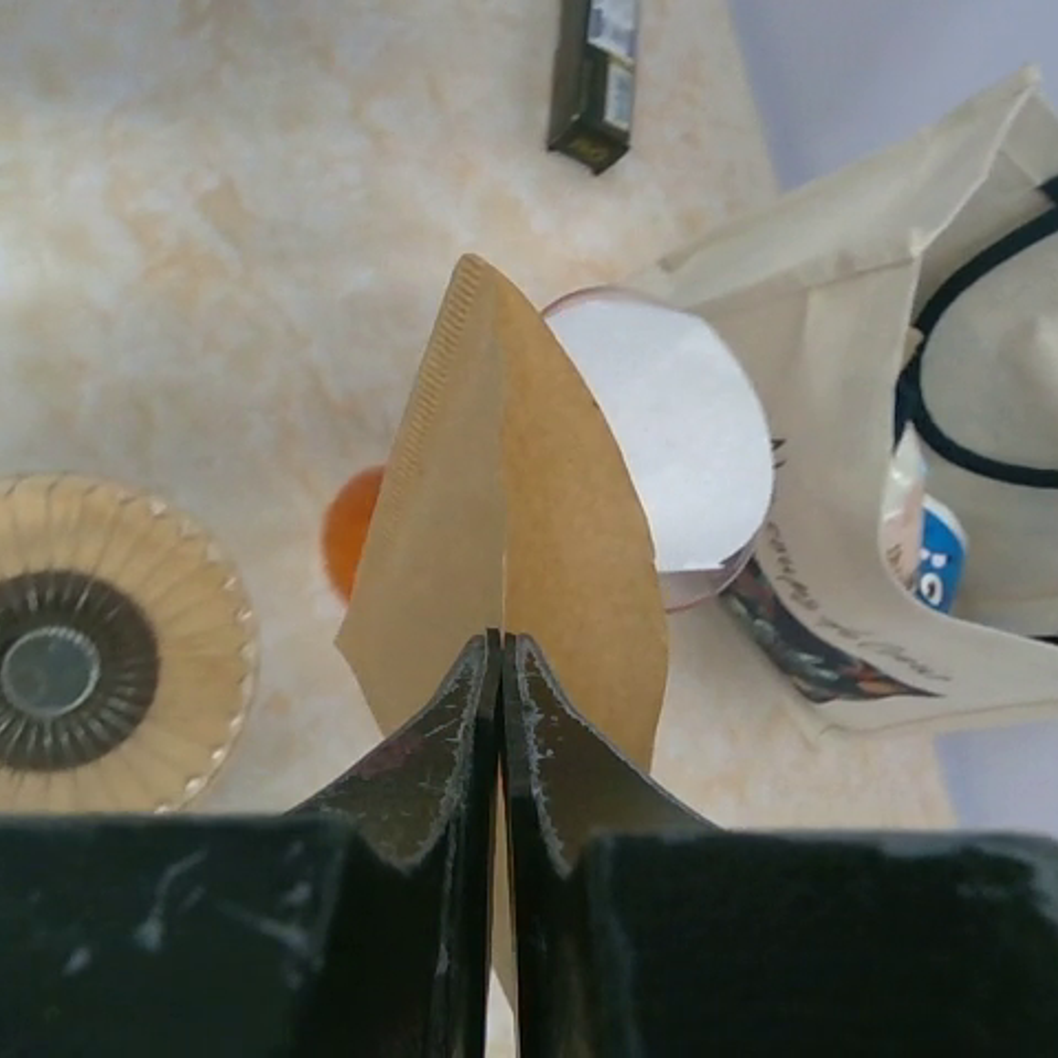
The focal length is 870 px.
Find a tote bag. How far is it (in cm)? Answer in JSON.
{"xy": [981, 247], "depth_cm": 47.9}
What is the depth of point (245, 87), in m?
0.476
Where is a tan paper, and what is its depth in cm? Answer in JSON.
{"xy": [508, 519], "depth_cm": 16.1}
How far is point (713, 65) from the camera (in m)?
0.692
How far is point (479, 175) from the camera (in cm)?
55.0
